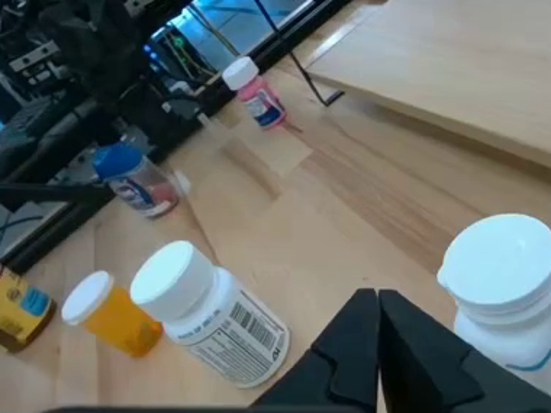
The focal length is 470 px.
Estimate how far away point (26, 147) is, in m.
0.937
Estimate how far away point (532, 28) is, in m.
0.319
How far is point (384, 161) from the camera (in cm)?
38.8
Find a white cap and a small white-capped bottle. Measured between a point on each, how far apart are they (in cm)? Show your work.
White cap: pixel (173, 281), depth ≈ 24.3 cm
Small white-capped bottle: pixel (221, 323), depth ≈ 26.2 cm
Gap in the image plane ≈ 3.3 cm
Depth gap = 26.2 − 24.3 = 1.9 cm
Total distance = √(gap in the image plane² + depth gap²) = √(3.3² + 1.9²) = 3.8 cm
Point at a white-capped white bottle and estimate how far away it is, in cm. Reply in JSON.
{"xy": [515, 280], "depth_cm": 15.1}
